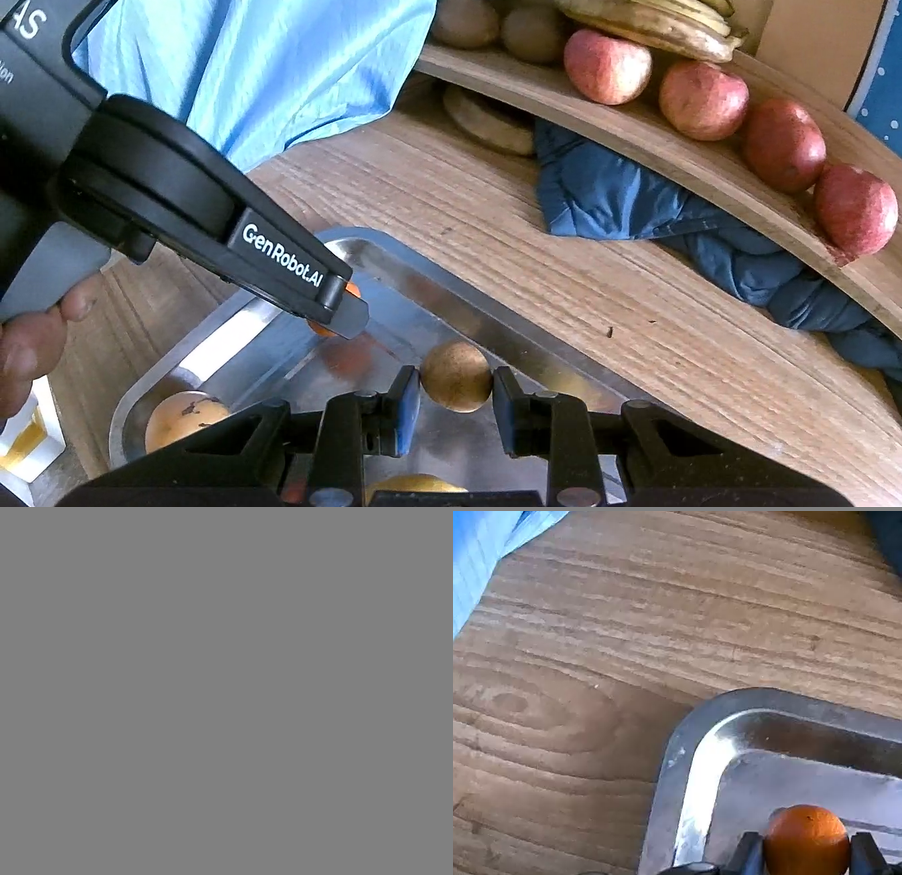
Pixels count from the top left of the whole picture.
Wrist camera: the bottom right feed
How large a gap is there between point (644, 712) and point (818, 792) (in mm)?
78

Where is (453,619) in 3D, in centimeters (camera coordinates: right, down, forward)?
(-9.3, -3.0, 18.7)

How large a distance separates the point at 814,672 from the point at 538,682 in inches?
4.80

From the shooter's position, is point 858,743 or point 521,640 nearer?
point 858,743

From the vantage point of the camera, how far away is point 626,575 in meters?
0.234

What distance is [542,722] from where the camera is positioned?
20.3 centimetres

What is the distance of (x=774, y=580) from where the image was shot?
0.236 metres

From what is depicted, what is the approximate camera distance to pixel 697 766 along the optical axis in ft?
0.597

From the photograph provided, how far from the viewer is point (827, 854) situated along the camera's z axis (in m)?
0.127

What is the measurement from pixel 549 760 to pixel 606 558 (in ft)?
0.334

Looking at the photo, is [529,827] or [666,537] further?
[666,537]

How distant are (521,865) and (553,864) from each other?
0.014 m

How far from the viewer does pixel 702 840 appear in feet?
0.586

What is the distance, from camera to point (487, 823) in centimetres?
18.4

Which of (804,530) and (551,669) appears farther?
(804,530)

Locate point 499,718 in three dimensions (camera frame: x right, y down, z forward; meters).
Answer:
(-0.077, 0.010, 0.202)

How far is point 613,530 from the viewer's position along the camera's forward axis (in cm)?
24.5
